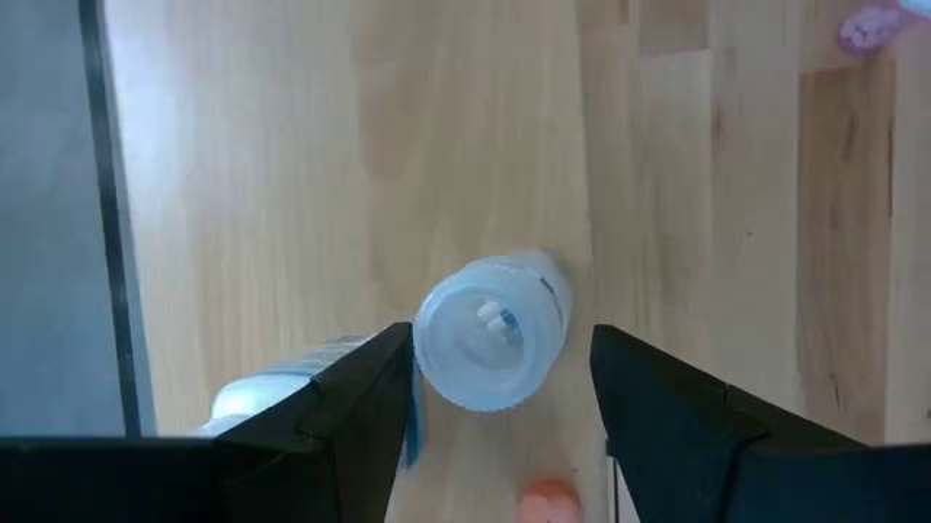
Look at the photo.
The camera's distance to the white vial @ (x=492, y=317) comes out to 11 cm.
